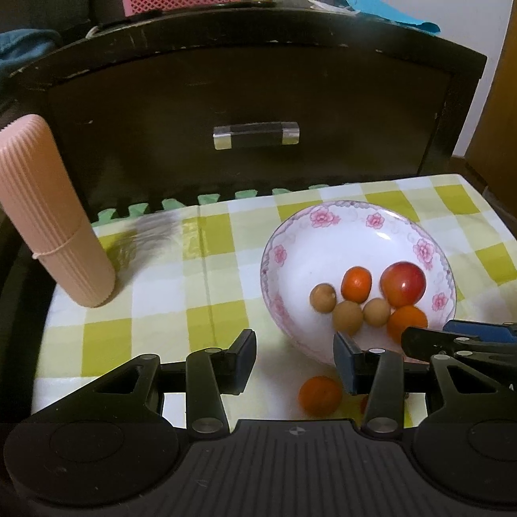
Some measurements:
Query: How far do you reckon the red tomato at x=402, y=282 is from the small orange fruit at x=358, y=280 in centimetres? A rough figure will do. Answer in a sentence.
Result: It comes to 4 cm.
